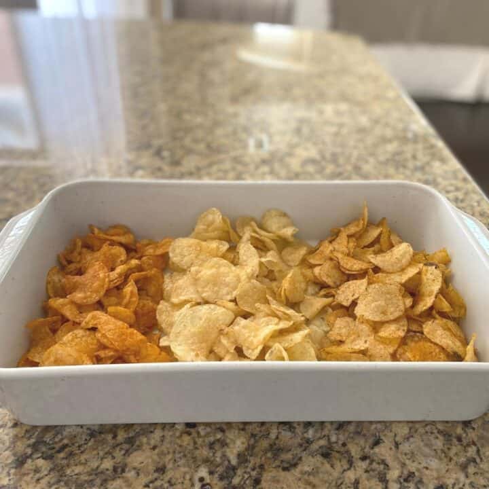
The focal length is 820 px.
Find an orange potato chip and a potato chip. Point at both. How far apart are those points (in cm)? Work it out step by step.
Orange potato chip: pixel (420, 350), depth ≈ 56.3 cm
Potato chip: pixel (197, 331), depth ≈ 56.0 cm
Difference across the image ≈ 15.4 cm
Depth difference = 56.3 − 56.0 = 0.3 cm
Distance = √(difference across the image² + depth difference²) = √(15.4² + 0.3²) = 15.4 cm
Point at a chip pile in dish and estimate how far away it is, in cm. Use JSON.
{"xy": [250, 297], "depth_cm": 59.8}
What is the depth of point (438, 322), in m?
0.578
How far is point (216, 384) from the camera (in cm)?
50.1
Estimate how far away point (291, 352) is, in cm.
55.0
